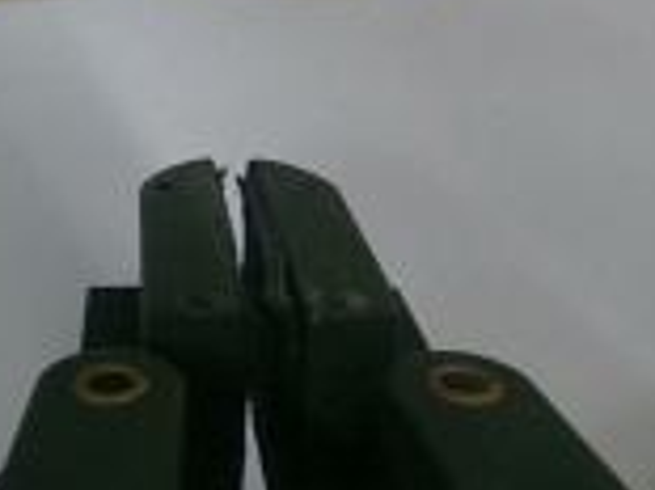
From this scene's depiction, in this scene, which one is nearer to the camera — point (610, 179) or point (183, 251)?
point (183, 251)

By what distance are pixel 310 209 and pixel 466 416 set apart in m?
0.031

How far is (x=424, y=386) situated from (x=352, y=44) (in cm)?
11.8

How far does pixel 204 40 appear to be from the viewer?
0.184 m

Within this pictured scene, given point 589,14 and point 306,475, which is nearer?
point 306,475

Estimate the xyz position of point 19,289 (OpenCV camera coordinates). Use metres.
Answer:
(-0.056, 0.008, 0.160)

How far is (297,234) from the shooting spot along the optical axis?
9.0cm

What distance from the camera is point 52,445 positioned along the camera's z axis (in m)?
0.063

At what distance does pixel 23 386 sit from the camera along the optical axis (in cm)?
15.1

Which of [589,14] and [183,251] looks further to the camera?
[589,14]

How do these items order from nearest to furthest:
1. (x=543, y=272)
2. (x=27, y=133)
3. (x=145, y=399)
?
(x=145, y=399), (x=543, y=272), (x=27, y=133)

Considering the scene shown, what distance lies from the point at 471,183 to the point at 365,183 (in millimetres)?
18

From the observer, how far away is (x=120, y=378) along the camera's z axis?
71 mm

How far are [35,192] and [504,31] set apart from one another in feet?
0.309

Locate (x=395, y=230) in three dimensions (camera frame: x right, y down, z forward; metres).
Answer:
(0.011, -0.003, 0.161)

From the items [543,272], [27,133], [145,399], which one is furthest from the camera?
[27,133]

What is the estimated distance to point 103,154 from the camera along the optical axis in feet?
0.568

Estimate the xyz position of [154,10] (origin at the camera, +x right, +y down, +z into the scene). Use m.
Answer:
(-0.037, -0.050, 0.189)

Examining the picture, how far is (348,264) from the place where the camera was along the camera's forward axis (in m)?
0.085

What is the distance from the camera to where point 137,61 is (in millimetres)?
183

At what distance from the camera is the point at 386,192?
165 mm
